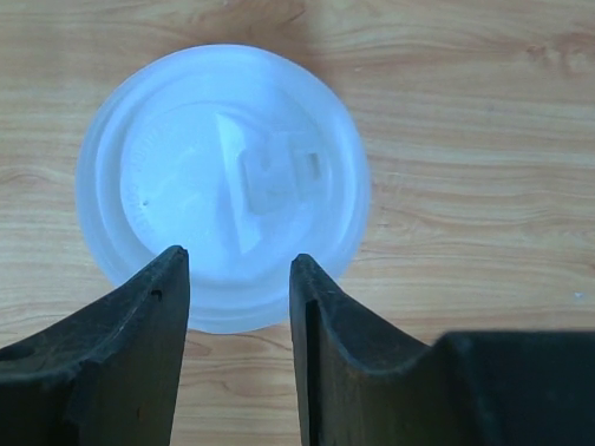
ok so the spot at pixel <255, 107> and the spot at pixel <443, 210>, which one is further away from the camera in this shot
spot at pixel <443, 210>
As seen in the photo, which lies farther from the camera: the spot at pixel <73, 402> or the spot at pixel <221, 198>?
spot at pixel <221, 198>
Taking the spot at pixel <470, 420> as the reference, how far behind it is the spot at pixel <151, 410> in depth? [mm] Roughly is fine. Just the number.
67
